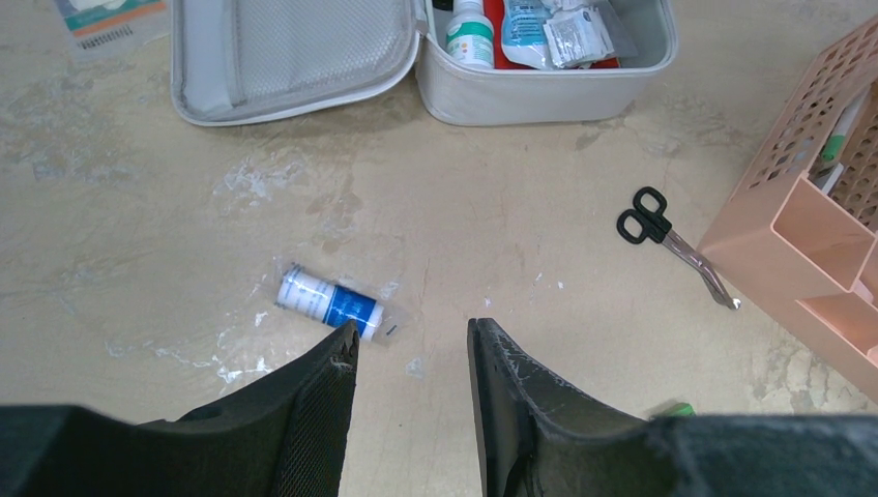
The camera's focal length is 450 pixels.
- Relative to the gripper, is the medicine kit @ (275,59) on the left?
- yes
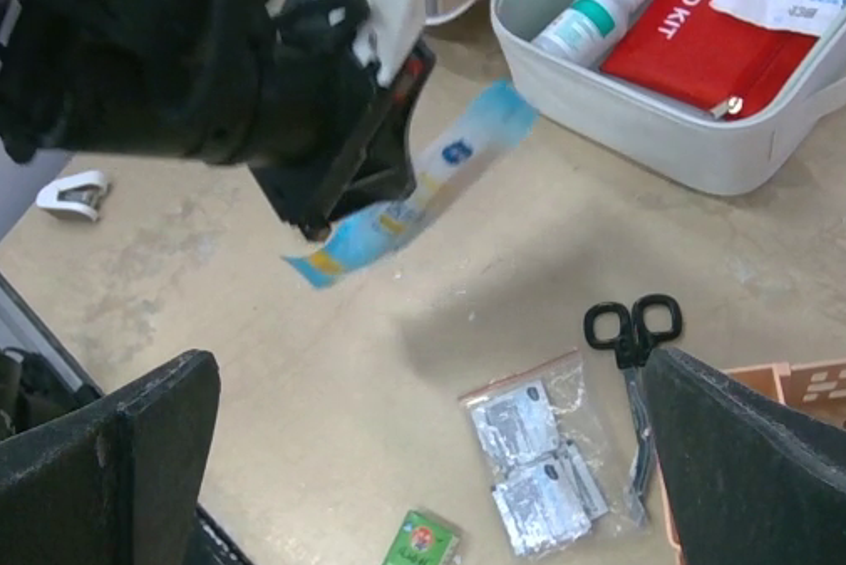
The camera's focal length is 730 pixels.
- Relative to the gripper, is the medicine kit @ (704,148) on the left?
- no
